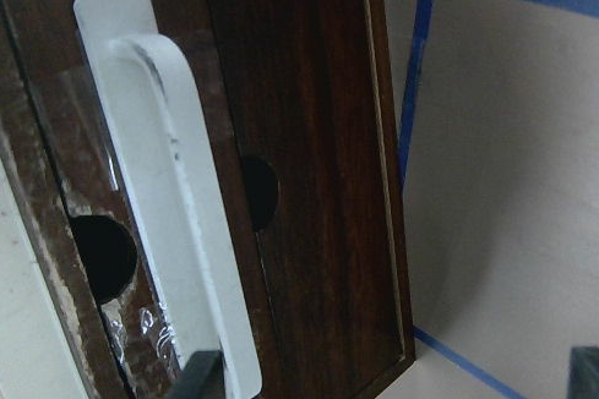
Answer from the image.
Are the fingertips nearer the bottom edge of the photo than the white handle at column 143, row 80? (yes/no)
Yes.
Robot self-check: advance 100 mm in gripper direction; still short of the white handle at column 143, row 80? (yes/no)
No
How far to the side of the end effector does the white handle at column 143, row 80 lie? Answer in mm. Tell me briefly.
It's 85 mm to the left.
